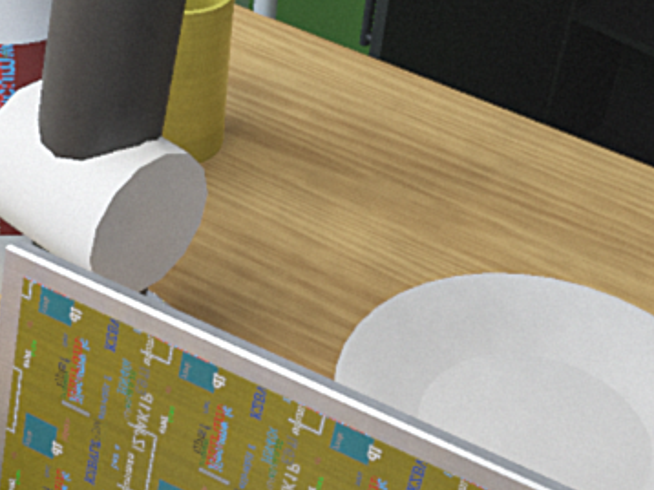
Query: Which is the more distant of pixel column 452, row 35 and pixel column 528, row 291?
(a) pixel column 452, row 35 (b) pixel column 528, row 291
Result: (a)
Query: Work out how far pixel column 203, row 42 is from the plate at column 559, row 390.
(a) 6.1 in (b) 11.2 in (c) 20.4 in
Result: (b)
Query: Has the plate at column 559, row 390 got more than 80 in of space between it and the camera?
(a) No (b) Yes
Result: (a)
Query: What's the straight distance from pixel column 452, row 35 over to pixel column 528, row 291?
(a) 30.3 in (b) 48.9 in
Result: (a)
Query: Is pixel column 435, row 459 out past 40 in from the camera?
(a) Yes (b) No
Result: (b)
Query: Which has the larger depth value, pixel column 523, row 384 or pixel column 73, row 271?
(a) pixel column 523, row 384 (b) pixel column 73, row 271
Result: (a)
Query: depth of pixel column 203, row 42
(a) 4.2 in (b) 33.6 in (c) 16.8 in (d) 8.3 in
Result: (b)
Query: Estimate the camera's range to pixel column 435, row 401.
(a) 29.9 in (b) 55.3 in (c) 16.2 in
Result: (a)
